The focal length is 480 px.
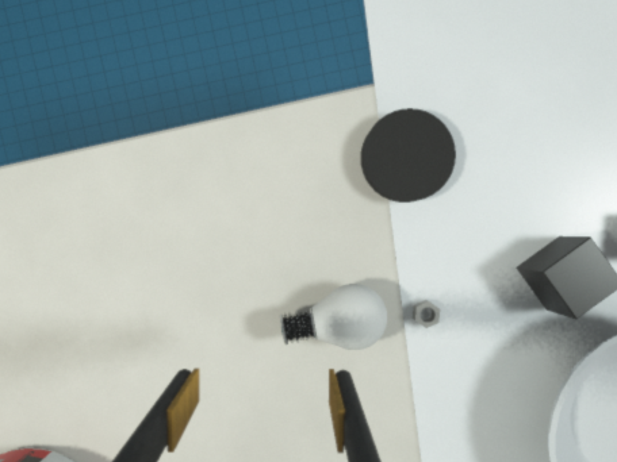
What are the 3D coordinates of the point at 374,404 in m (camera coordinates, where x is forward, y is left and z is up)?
(0.262, -0.036, -0.097)

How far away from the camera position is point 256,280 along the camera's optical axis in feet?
0.856

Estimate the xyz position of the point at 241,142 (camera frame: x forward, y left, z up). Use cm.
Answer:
(26.1, 3.6, 4.8)

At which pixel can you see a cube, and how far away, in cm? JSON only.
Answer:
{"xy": [570, 276], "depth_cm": 23.4}

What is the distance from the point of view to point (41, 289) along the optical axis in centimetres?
25.8

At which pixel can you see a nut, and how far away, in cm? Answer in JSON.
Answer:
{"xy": [430, 319], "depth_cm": 25.9}

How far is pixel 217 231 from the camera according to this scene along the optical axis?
260mm

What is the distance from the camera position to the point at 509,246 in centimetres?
26.3

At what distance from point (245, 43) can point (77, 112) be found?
1.307 feet

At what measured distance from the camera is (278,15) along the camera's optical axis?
3.472ft

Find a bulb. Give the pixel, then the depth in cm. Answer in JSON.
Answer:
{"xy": [340, 319], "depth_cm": 23.0}

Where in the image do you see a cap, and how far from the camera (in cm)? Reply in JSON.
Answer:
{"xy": [407, 156], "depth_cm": 25.1}

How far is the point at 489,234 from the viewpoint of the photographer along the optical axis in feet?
0.863

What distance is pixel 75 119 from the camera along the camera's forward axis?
104.7 cm

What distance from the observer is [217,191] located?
260 mm

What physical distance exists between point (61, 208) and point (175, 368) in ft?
0.352
